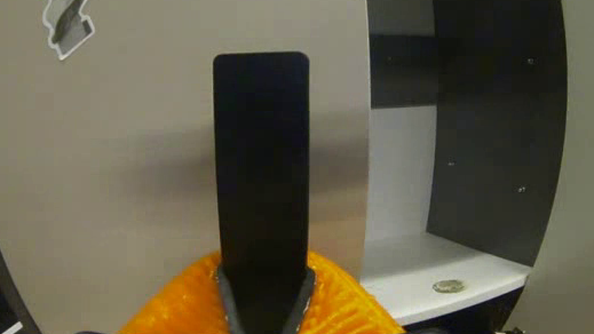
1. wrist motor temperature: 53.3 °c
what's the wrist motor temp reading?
the wrist motor is at 53.3 °c.
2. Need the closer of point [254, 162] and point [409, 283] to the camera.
point [254, 162]
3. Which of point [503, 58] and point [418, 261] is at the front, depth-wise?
point [503, 58]
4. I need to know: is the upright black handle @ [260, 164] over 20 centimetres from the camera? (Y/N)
N
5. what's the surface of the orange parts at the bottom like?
shiny and bumpy, with ridges
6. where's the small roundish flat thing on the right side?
it's lying on the white shelf inside the open compartment.
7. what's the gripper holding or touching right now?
an upright black bar, like a handle
